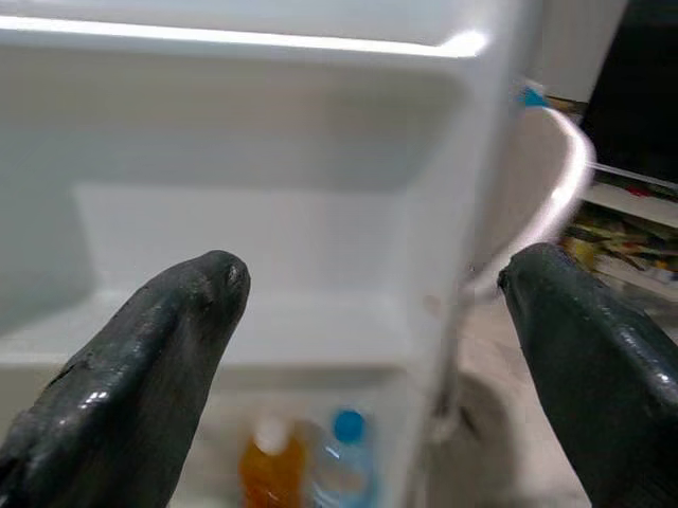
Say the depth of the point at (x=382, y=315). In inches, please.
13 in.
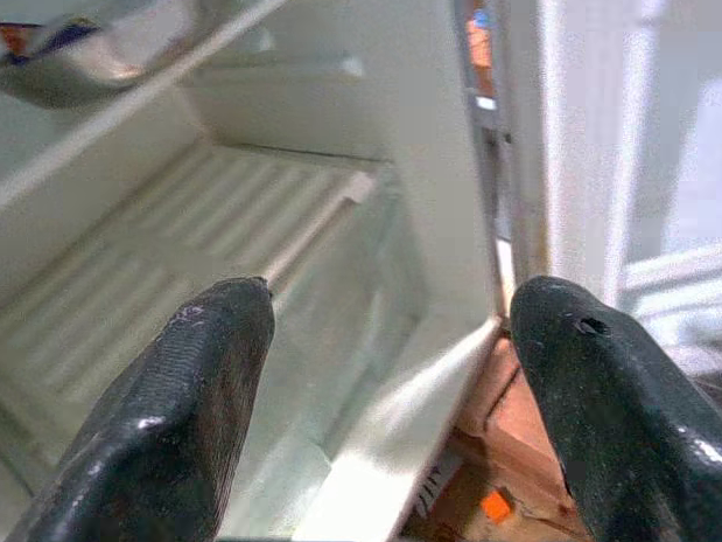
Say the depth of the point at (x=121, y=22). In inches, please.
9 in.
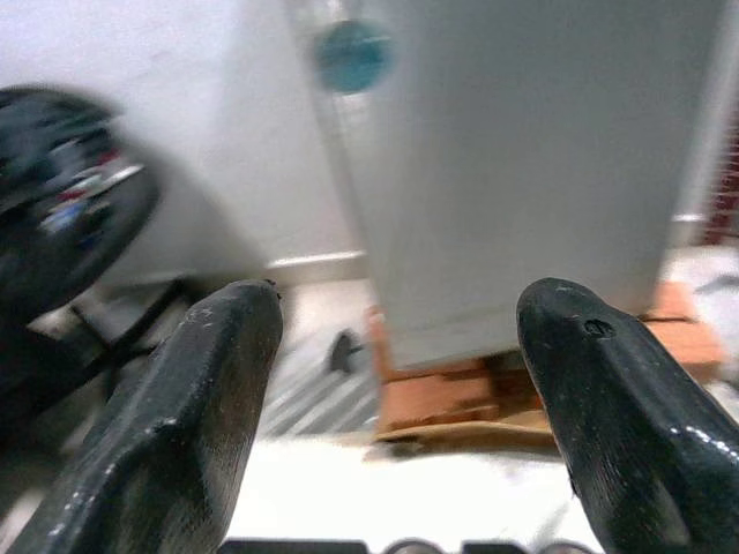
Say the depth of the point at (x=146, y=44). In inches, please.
37 in.
